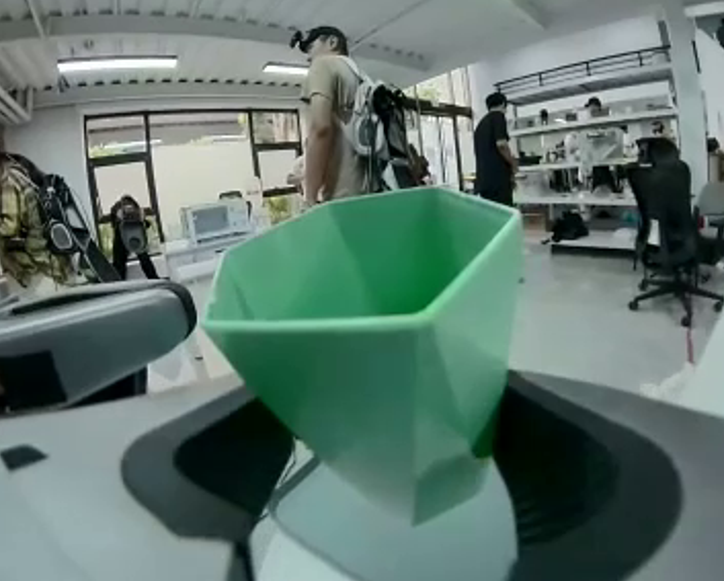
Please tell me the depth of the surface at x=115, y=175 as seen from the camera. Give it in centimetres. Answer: 386.1 centimetres.
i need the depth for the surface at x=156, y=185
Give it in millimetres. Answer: 4227 millimetres.
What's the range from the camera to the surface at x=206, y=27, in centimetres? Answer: 223.1 centimetres.
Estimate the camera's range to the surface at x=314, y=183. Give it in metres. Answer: 1.231 metres.
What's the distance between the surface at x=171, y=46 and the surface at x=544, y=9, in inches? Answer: 176.8 inches.
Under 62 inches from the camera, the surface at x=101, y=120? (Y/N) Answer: N.
